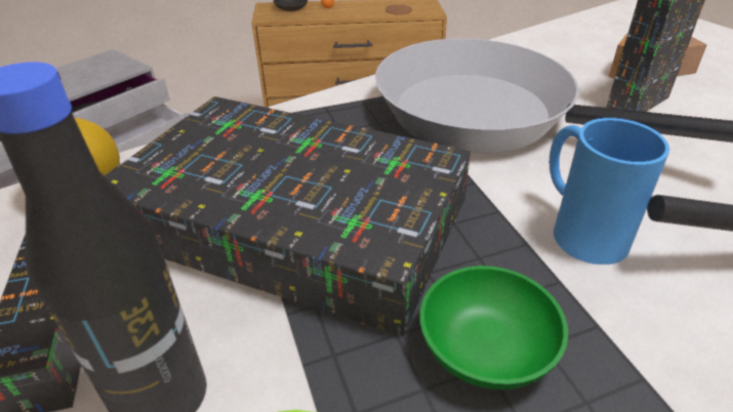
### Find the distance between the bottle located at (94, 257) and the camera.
I'd say 25.8 centimeters.

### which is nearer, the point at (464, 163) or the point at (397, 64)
The point at (464, 163) is closer.

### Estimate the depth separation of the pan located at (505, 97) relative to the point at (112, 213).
41.7 centimeters.

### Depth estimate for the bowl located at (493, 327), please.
Somewhere near 40.0 centimeters.

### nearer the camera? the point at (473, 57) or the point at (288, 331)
The nearer one is the point at (288, 331).

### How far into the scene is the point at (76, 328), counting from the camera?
The camera is 27.8 centimeters from the point at (76, 328).

